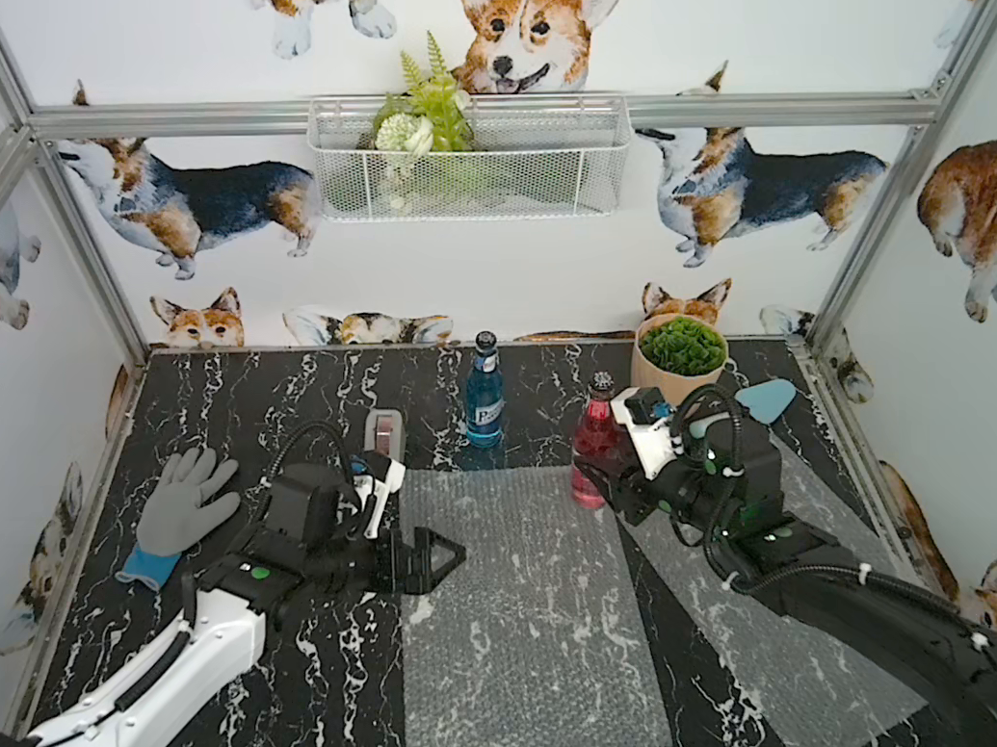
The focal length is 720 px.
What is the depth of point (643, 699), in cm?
85.8
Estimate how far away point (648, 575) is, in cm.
96.5
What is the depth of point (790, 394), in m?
1.144
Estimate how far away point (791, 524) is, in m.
0.676
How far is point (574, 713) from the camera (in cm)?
84.7
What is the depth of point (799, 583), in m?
0.603
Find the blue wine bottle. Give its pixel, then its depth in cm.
(485, 385), 100.8 cm
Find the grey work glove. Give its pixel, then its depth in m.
(188, 501), 1.031 m
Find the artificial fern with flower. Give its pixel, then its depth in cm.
(423, 136), 83.1 cm
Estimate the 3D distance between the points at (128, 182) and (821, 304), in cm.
112.2
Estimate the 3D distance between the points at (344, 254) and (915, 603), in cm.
90.2
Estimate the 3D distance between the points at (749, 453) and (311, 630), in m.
0.578
